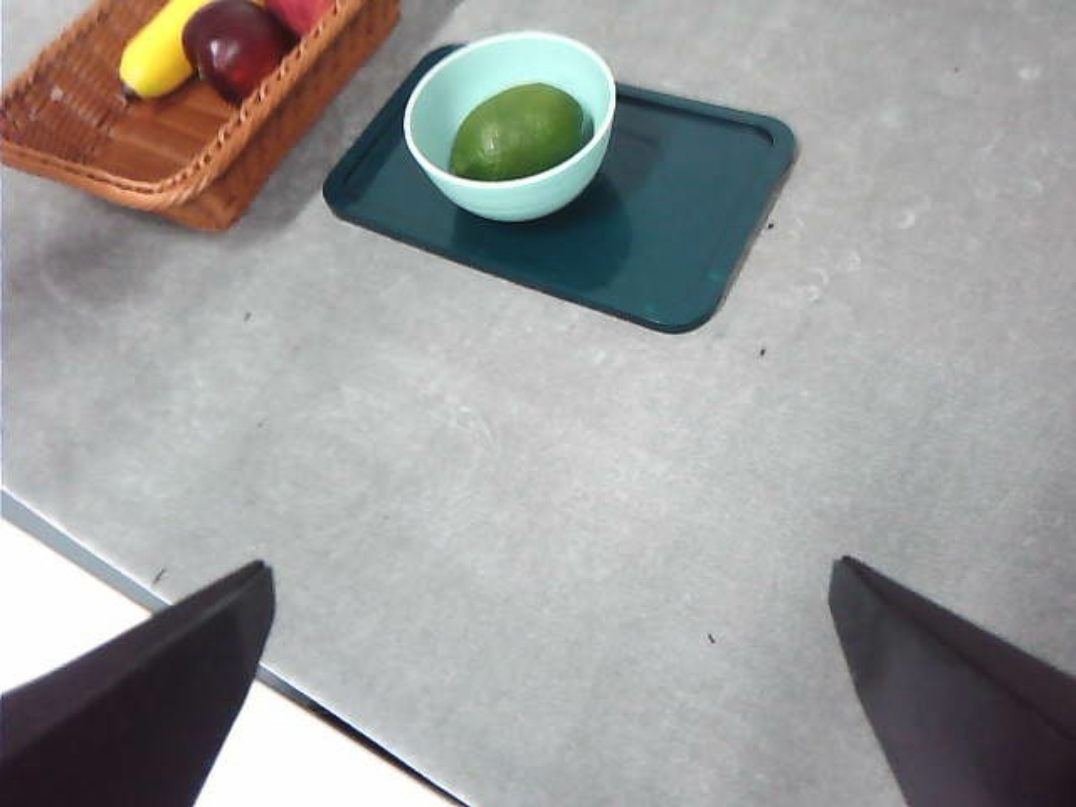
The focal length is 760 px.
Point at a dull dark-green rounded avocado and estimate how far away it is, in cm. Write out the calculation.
Position in the image: (522, 133)
Endpoints: (452, 148), (584, 115)
Apparent size = sqrt((584 - 452)^2 + (148 - 115)^2) = 136 px
Actual size: about 7.9 cm
Depth = focal length * actual size / apparent size = 760 * 7.9 / 136 = 44.1 cm
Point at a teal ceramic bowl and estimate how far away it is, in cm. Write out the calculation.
Position in the image: (491, 66)
Endpoints: (408, 105), (608, 142)
Apparent size = sqrt((608 - 408)^2 + (142 - 105)^2) = 203 px
Actual size: about 11.7 cm
Depth = focal length * actual size / apparent size = 760 * 11.7 / 203 = 43.8 cm
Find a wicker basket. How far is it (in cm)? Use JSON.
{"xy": [177, 143], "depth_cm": 52.7}
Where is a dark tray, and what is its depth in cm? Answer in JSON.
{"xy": [648, 247], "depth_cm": 44.0}
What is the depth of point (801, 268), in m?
0.42
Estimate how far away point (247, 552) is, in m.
0.38
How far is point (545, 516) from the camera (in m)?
0.37
